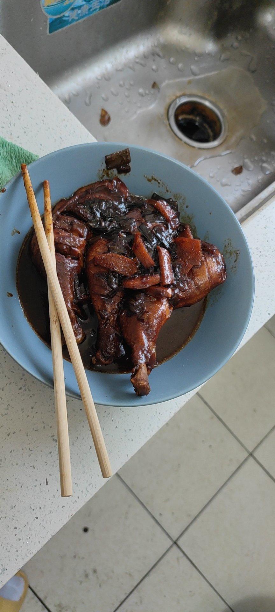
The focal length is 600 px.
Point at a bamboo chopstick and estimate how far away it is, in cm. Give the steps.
Position in the image: (58, 364)
Endpoints: (45, 180), (65, 496)
Size in pixels = √((65 − 45)² + (496 − 180)²) = 317 px
Physical size ≈ 22.5 cm
Distance from the camera = focal length × physical size ÷ size in pixels = 600 × 22.5 ÷ 317 = 42.6 cm
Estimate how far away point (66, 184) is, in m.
0.500
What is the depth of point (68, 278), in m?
0.470
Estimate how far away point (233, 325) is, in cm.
48.7
